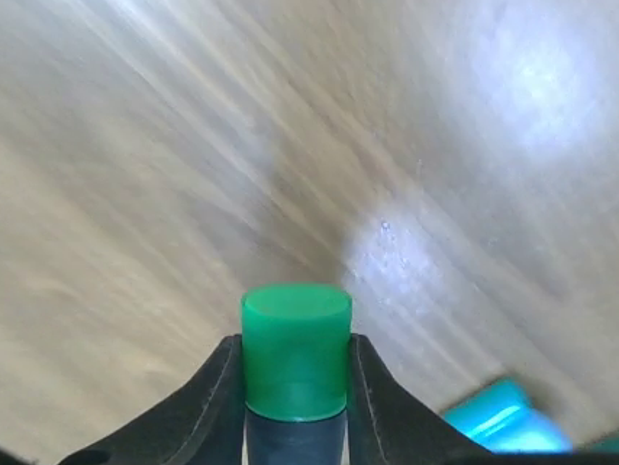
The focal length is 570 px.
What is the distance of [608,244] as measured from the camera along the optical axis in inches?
6.74

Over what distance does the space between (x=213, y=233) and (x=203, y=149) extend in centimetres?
2.8

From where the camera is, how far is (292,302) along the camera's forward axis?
0.432 ft

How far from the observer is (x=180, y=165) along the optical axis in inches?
6.85

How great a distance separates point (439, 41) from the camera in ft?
0.492

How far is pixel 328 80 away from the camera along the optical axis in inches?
6.21

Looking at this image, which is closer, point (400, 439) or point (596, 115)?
point (400, 439)

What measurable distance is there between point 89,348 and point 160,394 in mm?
32

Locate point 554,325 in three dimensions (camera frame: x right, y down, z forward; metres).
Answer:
(0.082, 0.031, 0.187)

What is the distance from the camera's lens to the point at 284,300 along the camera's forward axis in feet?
0.435

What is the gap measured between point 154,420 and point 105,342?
0.133 metres

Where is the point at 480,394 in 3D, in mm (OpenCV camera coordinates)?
(63, 59, 203)

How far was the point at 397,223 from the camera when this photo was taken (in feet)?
0.576

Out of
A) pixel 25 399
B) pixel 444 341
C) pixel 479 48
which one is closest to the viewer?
pixel 479 48

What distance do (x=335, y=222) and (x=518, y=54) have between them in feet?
0.227

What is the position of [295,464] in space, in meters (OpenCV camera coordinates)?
(-0.004, 0.058, 0.138)

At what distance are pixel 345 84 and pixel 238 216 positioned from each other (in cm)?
5.3

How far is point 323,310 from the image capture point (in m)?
0.127

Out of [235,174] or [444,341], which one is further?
[444,341]

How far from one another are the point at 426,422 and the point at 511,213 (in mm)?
101

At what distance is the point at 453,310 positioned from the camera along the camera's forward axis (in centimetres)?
18.8

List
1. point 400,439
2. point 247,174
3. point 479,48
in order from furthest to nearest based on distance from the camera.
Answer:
point 247,174, point 479,48, point 400,439

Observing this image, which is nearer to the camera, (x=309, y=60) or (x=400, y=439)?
(x=400, y=439)
